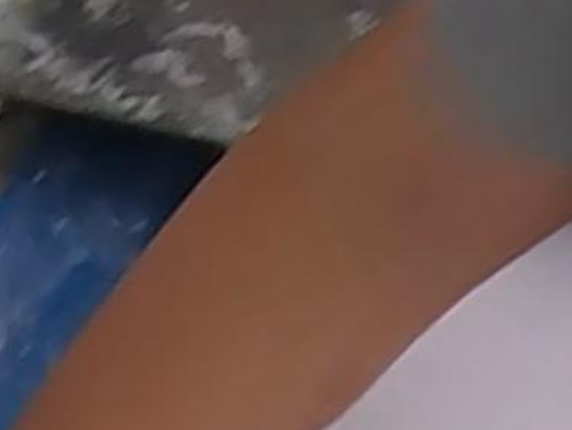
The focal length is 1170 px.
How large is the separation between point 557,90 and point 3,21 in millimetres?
532

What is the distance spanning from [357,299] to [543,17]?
109 millimetres

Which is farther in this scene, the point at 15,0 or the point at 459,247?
the point at 15,0

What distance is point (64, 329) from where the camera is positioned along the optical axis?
0.604m

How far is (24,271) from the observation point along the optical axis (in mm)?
632

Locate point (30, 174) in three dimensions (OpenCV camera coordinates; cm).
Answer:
(-14.8, -2.3, 67.4)

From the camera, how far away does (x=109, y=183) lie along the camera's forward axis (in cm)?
67.7

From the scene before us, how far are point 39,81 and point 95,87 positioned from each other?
3.6cm

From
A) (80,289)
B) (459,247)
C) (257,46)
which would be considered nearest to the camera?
(459,247)

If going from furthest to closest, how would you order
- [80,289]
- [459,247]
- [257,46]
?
[257,46] > [80,289] > [459,247]

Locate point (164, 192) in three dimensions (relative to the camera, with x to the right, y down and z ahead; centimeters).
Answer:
(-7.1, -1.3, 68.0)

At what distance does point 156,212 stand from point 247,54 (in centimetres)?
14.4

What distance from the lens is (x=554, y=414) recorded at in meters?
1.412

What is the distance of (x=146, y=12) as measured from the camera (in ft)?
2.588

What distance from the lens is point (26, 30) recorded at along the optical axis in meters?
0.763

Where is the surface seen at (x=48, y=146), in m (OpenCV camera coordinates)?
(-0.139, -0.040, 0.680)

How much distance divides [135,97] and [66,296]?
0.158 metres

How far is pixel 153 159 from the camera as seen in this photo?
0.688 metres

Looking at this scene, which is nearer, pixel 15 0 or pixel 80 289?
pixel 80 289

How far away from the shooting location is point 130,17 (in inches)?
30.84

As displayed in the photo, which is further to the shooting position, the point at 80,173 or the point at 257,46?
the point at 257,46

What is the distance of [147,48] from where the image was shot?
762mm

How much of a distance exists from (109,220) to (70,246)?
2.8cm
